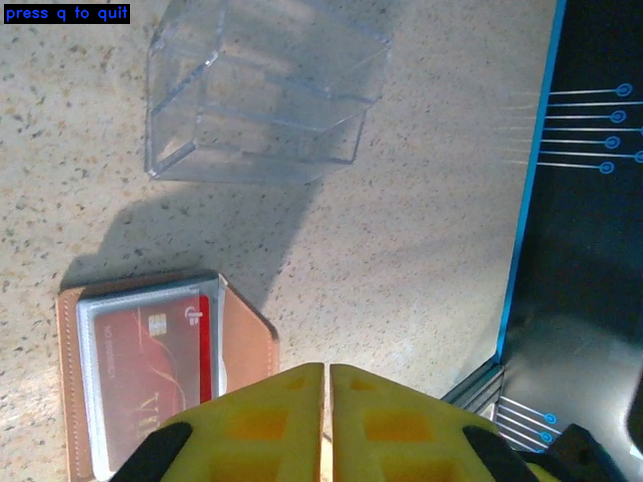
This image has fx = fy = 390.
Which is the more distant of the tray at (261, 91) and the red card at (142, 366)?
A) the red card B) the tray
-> B) the tray
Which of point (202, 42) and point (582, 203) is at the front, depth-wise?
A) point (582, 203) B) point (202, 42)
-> B) point (202, 42)
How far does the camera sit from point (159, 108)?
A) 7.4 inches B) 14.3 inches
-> A) 7.4 inches
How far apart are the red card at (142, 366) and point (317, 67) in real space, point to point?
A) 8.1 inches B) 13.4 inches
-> A) 8.1 inches
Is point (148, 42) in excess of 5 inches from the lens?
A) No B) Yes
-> B) Yes
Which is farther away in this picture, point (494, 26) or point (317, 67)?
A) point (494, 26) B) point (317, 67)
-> A) point (494, 26)
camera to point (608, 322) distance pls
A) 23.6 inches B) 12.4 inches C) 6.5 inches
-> A) 23.6 inches
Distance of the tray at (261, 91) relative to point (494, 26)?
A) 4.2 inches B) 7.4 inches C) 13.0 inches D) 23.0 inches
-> C) 13.0 inches
